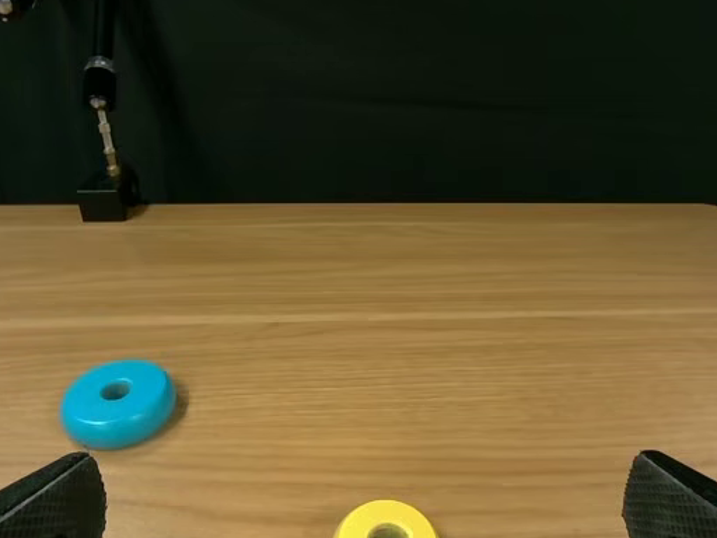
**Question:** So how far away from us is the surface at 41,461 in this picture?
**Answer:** 294 mm.

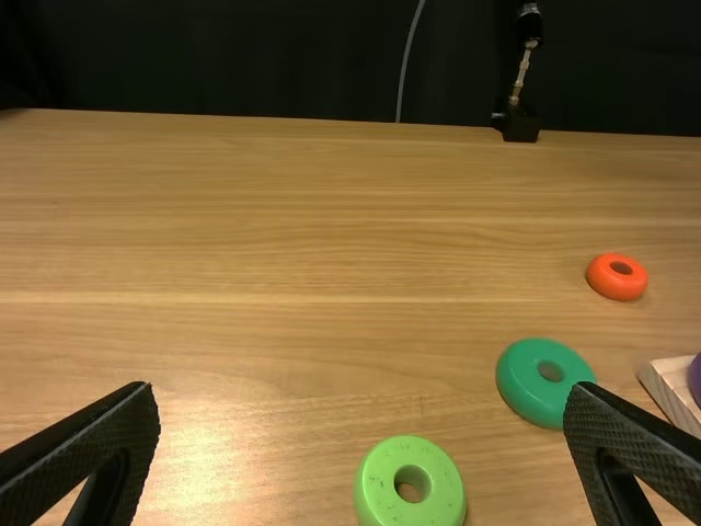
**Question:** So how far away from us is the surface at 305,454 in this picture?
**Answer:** 223 mm.

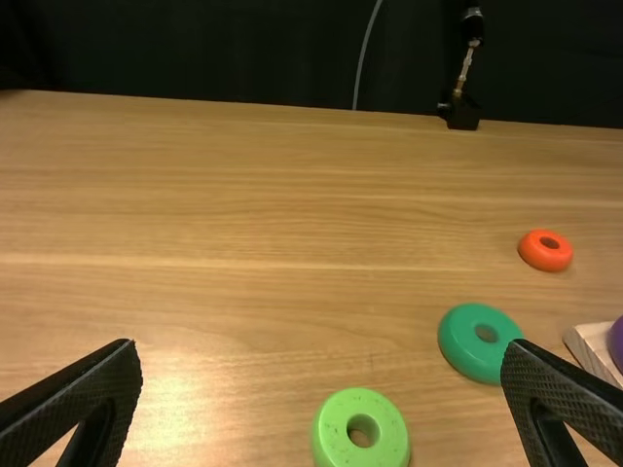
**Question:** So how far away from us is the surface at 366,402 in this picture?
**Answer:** 208 mm.

